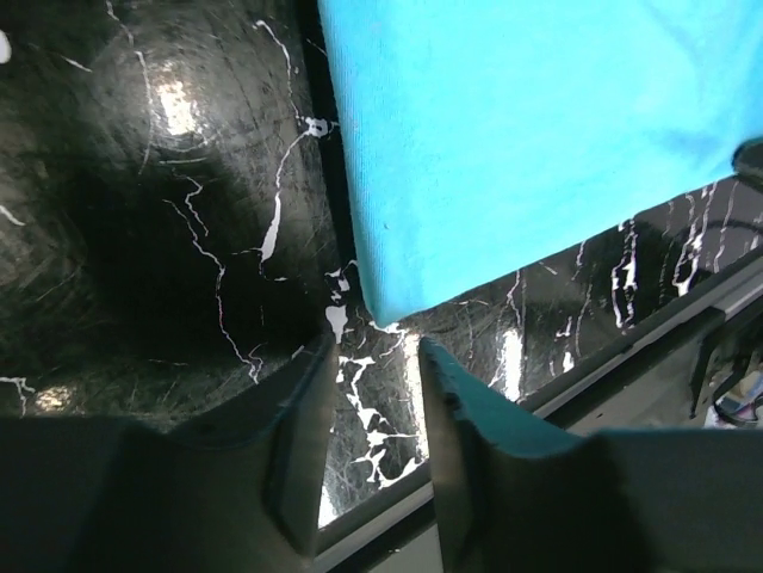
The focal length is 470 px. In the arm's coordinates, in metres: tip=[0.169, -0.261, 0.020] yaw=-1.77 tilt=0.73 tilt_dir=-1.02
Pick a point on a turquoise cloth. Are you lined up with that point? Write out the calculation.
Turquoise cloth: pixel (513, 128)
Going straight down, the gripper lands at: (358, 335)
Offset right in the image ≈ 0.050 m
Offset up in the image ≈ 0.067 m
Image right, in the arm's axes = (cos(yaw), sin(yaw)) = (cos(-1.77), sin(-1.77)) = (-0.198, -0.980)
Image up, in the arm's axes = (-sin(yaw), cos(yaw)) = (0.980, -0.198)
Move = offset right * image right + offset up * image up = 0.050 * (-0.198, -0.980) + 0.067 * (0.980, -0.198) = (0.056, -0.062) m
Goal = tip + move = (0.169, -0.261) + (0.056, -0.062) = (0.225, -0.323) m
Distance to move = sqrt(0.056^2 + (-0.062)^2) = 0.084 m
Lined up (within 0.02 m)? 0.084 >= 0.02, so no
